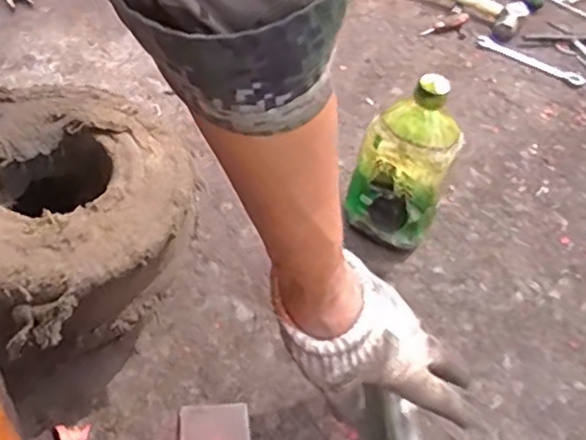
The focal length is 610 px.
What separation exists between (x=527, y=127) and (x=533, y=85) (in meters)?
0.11

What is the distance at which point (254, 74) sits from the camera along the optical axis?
0.25 metres

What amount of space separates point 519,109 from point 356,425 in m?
0.58

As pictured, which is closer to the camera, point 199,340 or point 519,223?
point 199,340

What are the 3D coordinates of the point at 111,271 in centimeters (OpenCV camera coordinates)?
(-14.0, 3.7, 46.3)

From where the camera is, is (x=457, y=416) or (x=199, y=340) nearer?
(x=457, y=416)

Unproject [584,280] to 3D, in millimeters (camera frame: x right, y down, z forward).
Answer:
(324, 61, 725)

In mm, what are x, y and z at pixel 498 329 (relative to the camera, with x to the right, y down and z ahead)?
(207, 106, 662)

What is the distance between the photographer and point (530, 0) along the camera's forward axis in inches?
44.42

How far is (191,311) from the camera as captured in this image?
617mm

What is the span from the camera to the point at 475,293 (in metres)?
0.69

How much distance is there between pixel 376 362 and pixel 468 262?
12.01 inches

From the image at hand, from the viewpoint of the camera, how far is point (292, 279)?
400mm

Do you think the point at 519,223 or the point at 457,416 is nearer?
the point at 457,416

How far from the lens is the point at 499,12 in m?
1.09

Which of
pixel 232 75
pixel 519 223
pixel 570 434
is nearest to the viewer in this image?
pixel 232 75

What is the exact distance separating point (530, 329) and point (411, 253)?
139 millimetres

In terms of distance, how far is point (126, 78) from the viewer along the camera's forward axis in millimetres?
853

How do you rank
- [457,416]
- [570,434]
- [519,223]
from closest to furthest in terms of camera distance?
[457,416] → [570,434] → [519,223]

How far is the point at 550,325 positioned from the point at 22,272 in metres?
0.52

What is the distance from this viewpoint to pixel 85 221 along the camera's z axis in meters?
0.48

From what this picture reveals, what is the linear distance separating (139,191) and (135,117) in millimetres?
98

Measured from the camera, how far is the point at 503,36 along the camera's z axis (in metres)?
1.07
